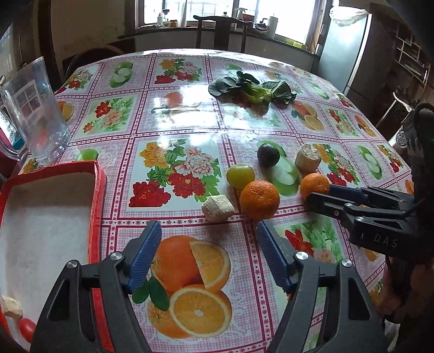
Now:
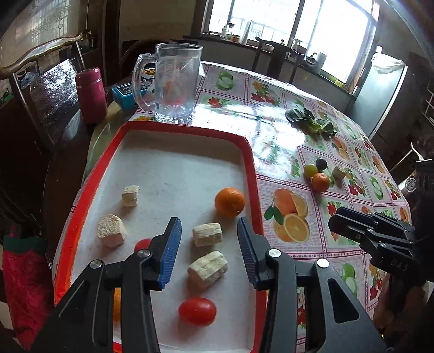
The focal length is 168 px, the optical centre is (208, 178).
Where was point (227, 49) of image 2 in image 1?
[165, 36]
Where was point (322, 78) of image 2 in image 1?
[277, 42]
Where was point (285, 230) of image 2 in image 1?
[174, 319]
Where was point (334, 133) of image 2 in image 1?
[293, 96]
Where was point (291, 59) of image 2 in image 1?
[239, 29]
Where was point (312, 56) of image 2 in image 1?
[262, 22]
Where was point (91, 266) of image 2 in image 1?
on the gripper
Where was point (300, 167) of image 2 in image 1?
[222, 174]
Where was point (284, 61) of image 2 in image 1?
[231, 33]
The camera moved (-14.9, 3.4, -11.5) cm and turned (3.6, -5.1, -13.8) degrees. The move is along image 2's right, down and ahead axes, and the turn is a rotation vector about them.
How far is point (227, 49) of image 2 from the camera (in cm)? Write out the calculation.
Match in image 1: (165, 36)
Lens distortion: too large to triangulate
Depth ≈ 118.1 cm
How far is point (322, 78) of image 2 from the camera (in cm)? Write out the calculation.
Match in image 1: (277, 42)
Lens distortion: too large to triangulate
Depth ≈ 115.6 cm
